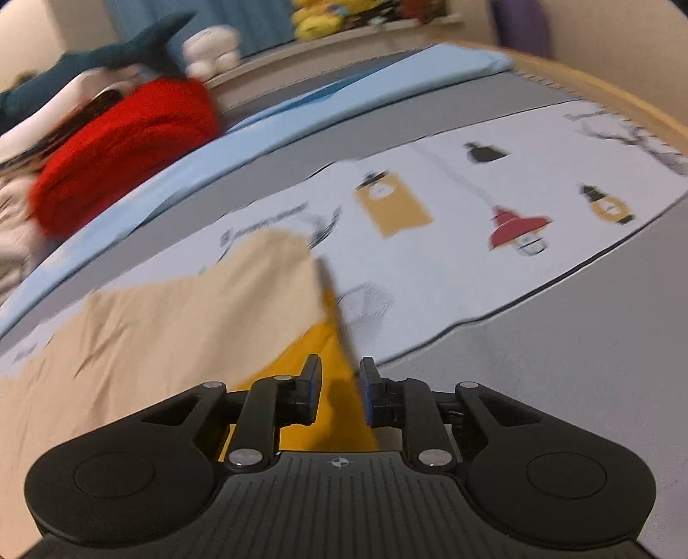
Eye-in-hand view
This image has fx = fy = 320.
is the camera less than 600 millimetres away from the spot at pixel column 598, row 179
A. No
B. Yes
B
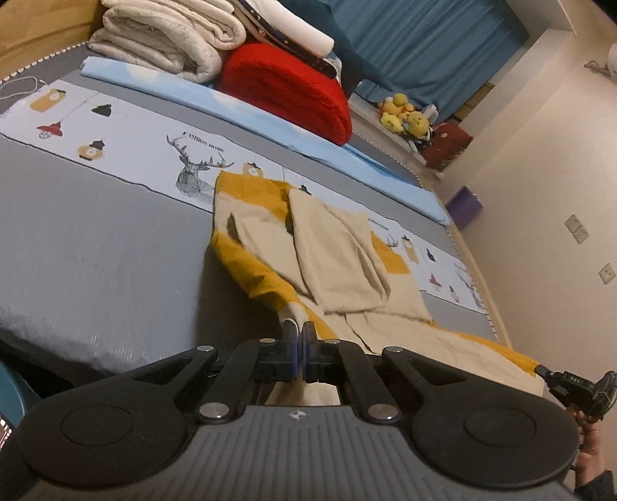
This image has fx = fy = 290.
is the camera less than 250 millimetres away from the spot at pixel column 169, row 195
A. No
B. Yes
A
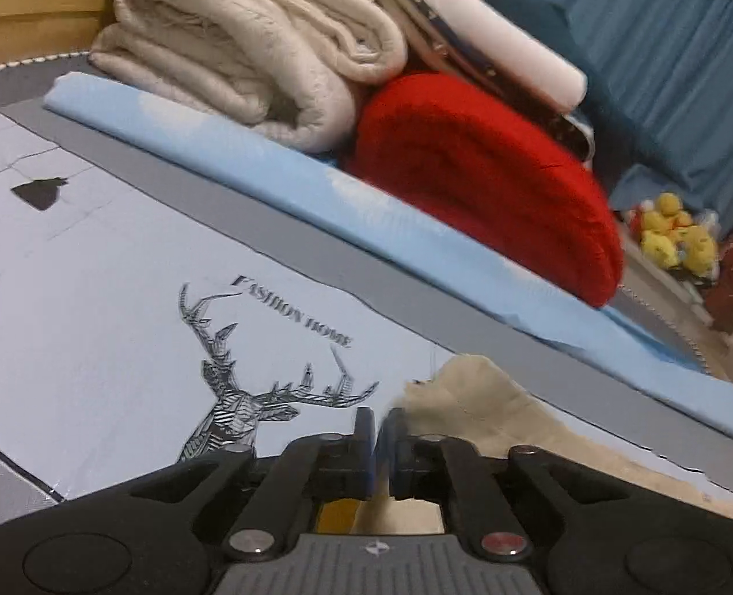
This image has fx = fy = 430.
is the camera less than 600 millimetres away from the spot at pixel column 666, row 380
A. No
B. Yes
A
